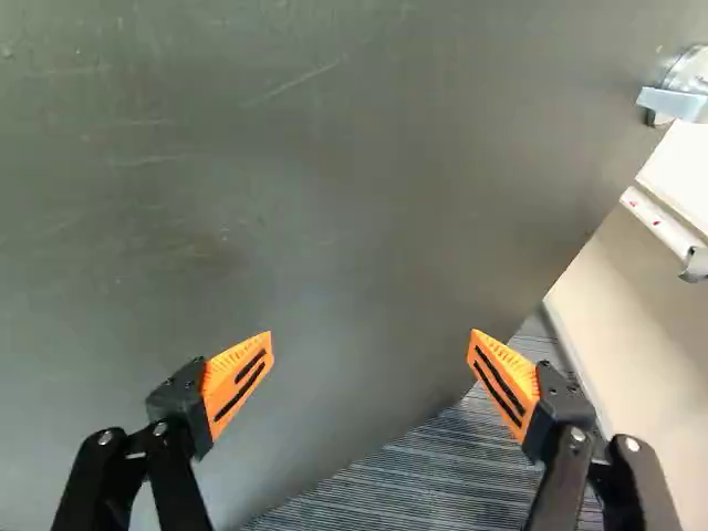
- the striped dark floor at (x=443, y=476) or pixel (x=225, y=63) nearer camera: pixel (x=225, y=63)
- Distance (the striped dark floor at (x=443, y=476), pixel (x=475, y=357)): 87.4 cm
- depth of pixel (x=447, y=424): 92.2 cm
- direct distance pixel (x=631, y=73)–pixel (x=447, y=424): 98.6 cm
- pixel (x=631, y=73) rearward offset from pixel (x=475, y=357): 5.6 cm
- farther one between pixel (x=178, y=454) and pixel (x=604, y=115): pixel (x=604, y=115)
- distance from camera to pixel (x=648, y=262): 84.6 cm
